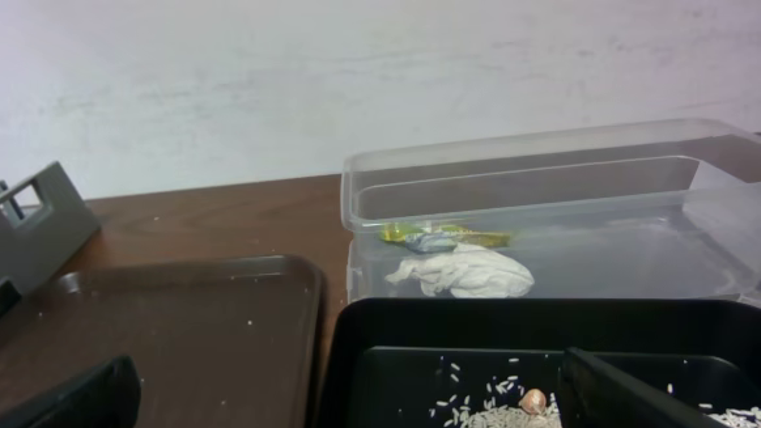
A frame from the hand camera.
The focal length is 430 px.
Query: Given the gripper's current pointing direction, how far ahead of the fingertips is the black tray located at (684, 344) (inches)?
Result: Around 6.0 inches forward.
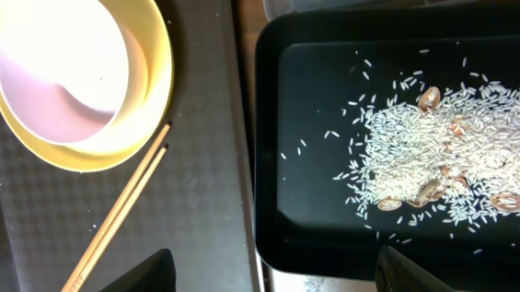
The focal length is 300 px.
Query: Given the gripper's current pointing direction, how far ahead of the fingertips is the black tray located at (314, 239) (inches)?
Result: Around 5.4 inches forward.
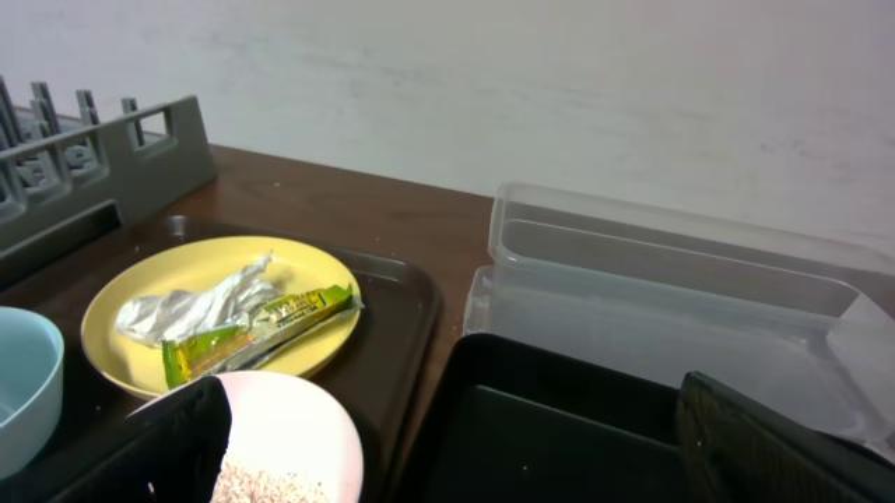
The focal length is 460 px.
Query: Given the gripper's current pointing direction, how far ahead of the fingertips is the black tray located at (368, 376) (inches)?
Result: Around 7.0 inches forward.
